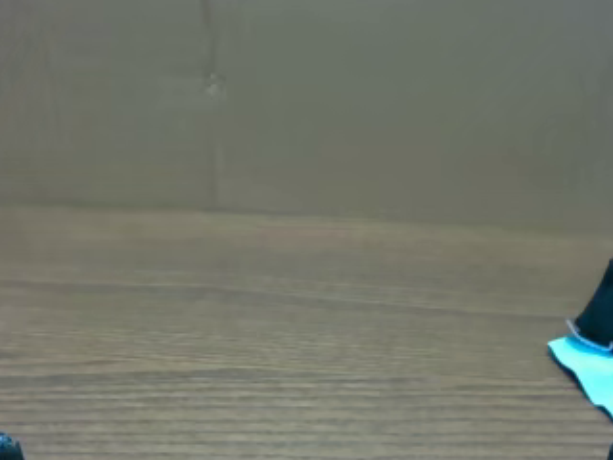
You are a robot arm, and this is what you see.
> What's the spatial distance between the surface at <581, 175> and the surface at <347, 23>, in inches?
10.7
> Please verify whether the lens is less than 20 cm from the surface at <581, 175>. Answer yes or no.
no
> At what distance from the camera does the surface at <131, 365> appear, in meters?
0.410
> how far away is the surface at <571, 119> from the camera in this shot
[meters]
0.586
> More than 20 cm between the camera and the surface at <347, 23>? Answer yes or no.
yes
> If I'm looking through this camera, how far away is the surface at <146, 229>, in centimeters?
60.2
